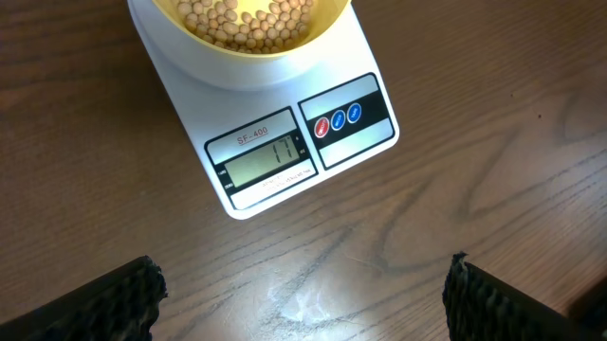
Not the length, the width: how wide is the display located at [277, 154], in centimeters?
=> 1.8
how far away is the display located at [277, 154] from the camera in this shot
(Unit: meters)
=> 0.224
